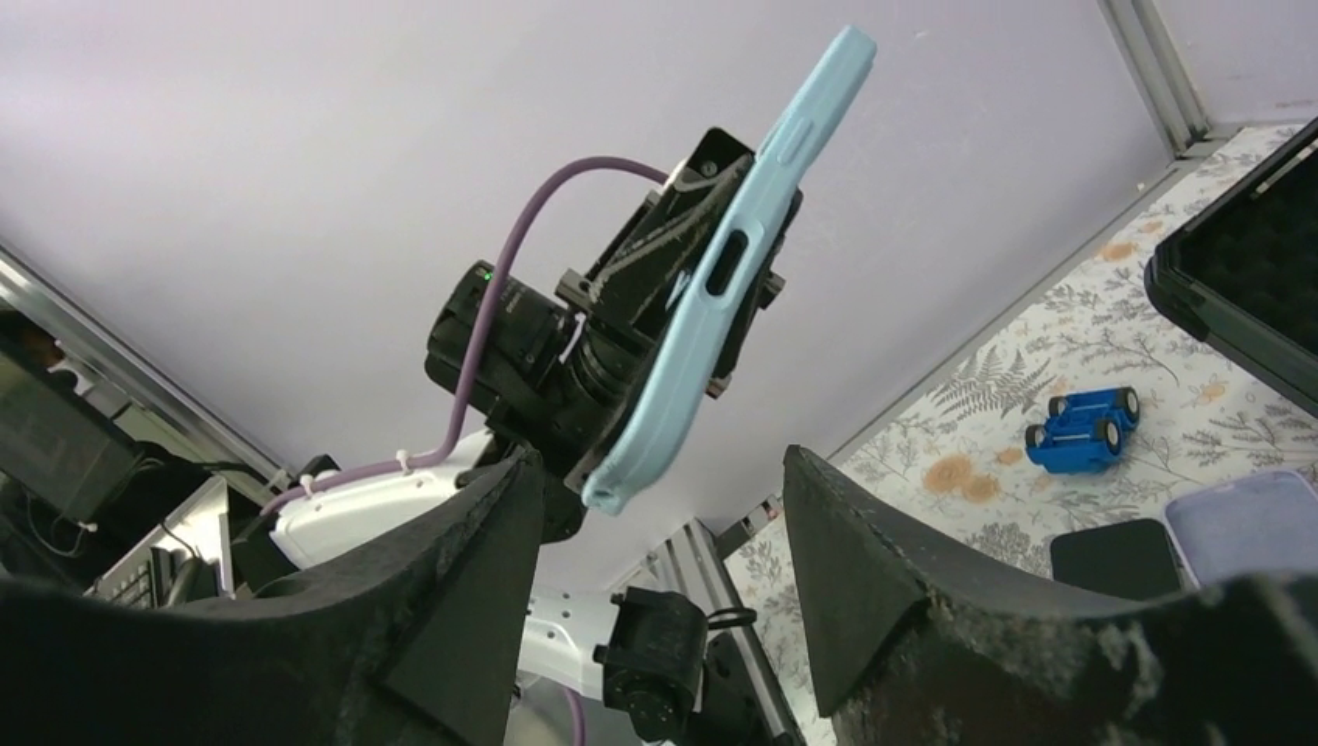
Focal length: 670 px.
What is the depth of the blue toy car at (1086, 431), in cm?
47.9
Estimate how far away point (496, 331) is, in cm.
33.8
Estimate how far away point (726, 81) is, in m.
0.69
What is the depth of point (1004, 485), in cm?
54.8
